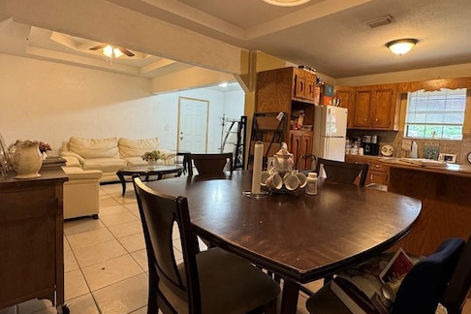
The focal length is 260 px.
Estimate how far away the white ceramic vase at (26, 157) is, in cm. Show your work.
Opposite edges: (26, 140), (26, 178)
True size: about 23.8 cm
Size in the image = 178 - 140 = 38 px
Distance = focal length * true size / size in the image = 260 * 23.8 / 38 = 162.8 cm
